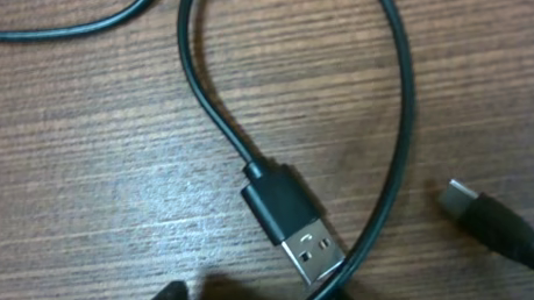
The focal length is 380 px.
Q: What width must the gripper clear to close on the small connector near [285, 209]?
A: 1.5 cm
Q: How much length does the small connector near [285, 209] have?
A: 3.5 cm
